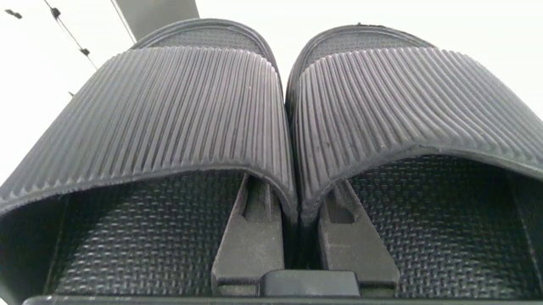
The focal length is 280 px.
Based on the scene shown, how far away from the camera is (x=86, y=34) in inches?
21.07

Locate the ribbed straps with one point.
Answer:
(187, 110)
